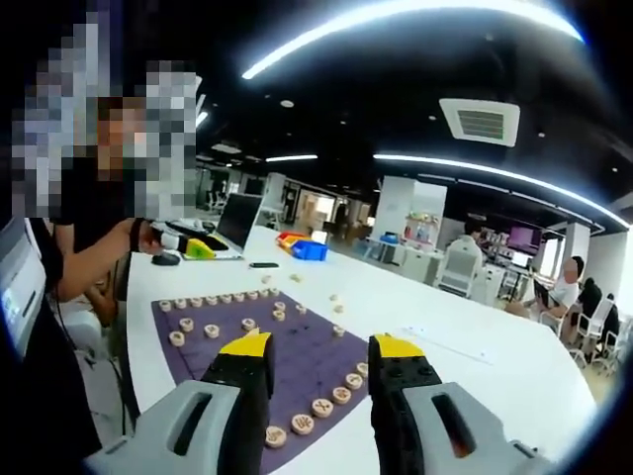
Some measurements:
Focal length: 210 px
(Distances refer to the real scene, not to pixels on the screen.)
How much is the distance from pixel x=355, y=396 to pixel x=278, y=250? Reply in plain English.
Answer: The distance separating pixel x=355, y=396 and pixel x=278, y=250 is roughly 0.93 meters.
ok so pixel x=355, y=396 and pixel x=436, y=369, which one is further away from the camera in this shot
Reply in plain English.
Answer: Between pixel x=355, y=396 and pixel x=436, y=369, the one lying at greater depth is pixel x=436, y=369.
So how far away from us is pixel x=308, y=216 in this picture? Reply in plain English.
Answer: In this image, the depth of pixel x=308, y=216 is roughly 5.79 meters.
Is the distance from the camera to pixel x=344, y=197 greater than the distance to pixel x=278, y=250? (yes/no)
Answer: yes
